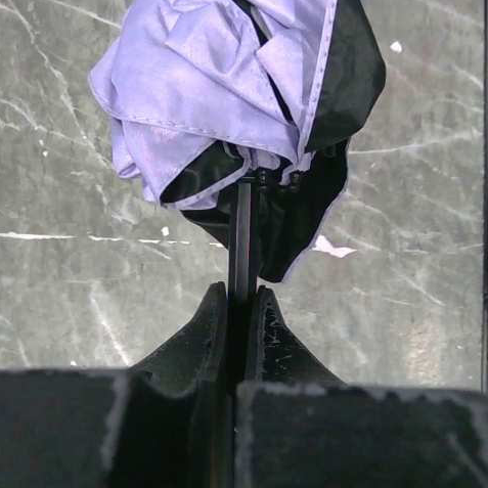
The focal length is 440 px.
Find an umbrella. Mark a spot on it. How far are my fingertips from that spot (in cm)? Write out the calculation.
Where the fingertips would meet: pixel (247, 297), depth ≈ 14.9 cm
Umbrella: pixel (238, 79), depth ≈ 10.2 cm
Forward = object depth - fingertip depth = 10.2 - 14.9 = -4.7 cm
Right of the fingertips ≈ 0.0 cm
Down from the fingertips ≈ -5.6 cm
Distance = √(forward² + right² + down²) = √((-4.7)² + 0.0² + (-5.6)²) = 7.3 cm
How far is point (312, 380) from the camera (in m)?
0.076
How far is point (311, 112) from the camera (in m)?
0.102
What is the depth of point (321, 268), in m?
0.353
